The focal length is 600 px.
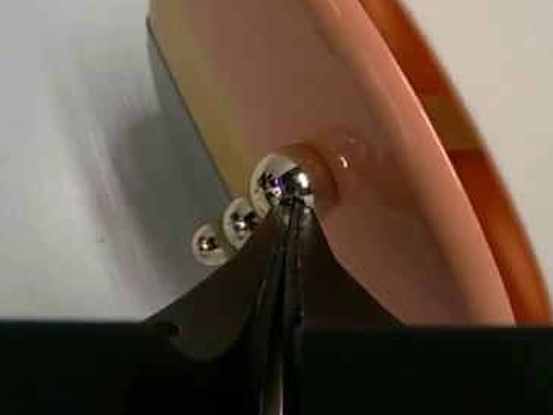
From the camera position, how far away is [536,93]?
13.2cm

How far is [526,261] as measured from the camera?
12.8 cm

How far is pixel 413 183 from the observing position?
13.0cm

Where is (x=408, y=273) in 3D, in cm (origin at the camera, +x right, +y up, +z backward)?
(3.3, -1.7, -15.1)

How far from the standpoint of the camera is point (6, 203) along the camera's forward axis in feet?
1.108

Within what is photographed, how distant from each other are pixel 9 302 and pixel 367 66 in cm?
27.0

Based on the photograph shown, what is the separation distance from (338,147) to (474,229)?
0.141ft

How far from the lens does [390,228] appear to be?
0.148 metres

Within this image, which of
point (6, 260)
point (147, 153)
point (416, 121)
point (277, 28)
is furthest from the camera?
point (147, 153)

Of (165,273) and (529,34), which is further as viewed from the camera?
(165,273)

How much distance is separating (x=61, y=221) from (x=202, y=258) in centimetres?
9.4

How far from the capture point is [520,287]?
0.129 meters

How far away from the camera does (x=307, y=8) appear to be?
135 millimetres

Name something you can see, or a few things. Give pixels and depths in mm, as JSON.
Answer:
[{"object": "orange drawer", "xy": [287, 38], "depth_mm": 151}]

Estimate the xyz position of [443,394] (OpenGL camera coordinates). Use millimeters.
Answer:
(9, -10, -32)

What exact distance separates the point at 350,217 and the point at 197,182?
0.213 metres

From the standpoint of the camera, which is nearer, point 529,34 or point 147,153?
point 529,34

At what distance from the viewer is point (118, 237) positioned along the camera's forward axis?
1.147 ft
